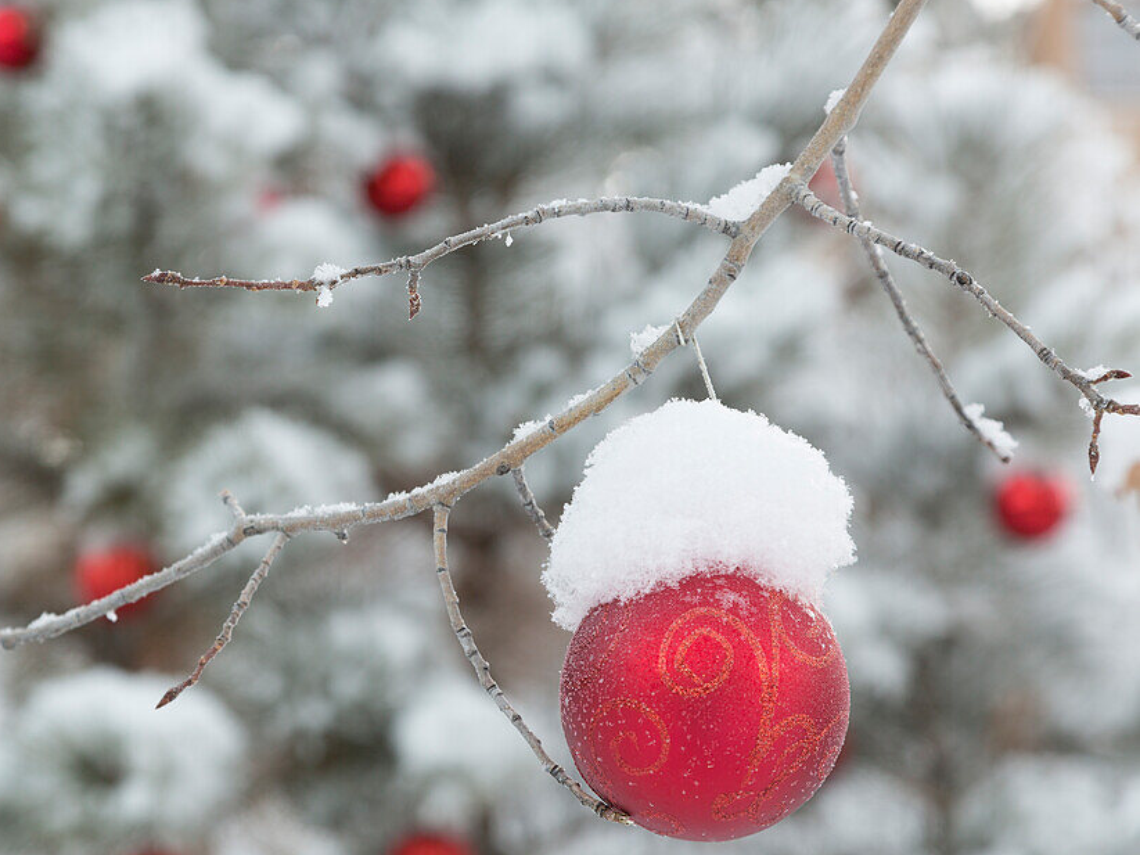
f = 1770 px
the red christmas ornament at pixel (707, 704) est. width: 7.2 cm
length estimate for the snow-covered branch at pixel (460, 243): 13.8 cm
